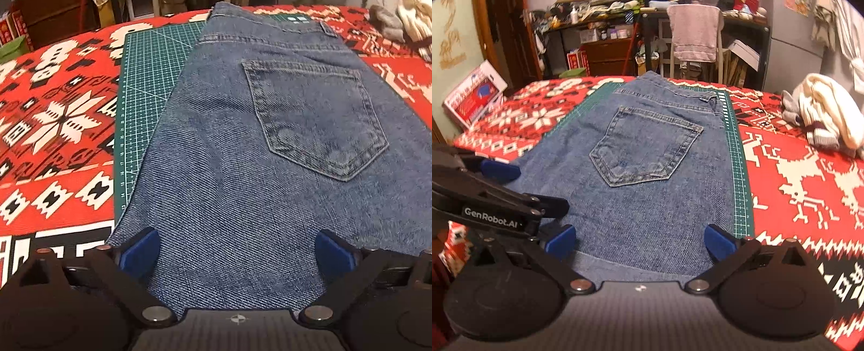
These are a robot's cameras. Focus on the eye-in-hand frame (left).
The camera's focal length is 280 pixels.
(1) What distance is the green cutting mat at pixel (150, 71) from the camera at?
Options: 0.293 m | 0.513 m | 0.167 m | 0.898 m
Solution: 0.293 m
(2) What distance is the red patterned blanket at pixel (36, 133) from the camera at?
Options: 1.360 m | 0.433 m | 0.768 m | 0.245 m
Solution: 0.245 m
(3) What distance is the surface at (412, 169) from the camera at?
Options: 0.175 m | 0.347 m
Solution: 0.175 m
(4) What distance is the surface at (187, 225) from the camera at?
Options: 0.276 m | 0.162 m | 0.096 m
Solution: 0.162 m
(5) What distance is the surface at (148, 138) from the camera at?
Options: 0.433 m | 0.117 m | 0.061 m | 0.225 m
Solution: 0.225 m
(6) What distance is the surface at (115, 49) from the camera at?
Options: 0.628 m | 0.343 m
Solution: 0.343 m
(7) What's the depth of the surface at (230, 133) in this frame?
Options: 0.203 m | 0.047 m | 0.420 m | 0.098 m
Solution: 0.203 m
